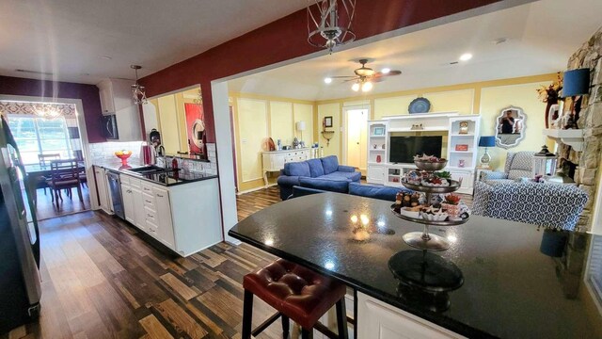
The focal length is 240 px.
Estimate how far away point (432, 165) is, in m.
1.100
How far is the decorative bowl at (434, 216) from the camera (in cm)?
96.8
